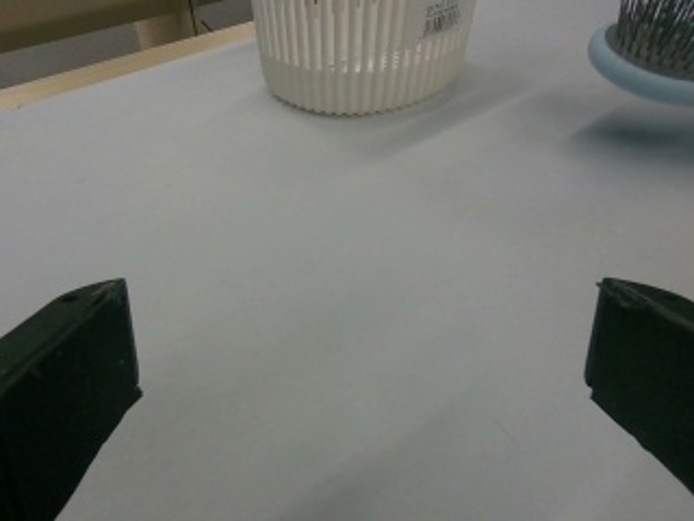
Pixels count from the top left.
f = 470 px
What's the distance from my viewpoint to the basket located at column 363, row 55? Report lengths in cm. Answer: ~28.1cm
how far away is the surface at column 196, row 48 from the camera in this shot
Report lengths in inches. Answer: ~16.3in
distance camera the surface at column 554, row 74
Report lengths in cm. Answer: ~36.9cm
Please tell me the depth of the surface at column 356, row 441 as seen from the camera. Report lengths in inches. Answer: ~6.2in
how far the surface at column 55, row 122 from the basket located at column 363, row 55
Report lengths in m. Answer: ~0.211m
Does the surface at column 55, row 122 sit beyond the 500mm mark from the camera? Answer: no
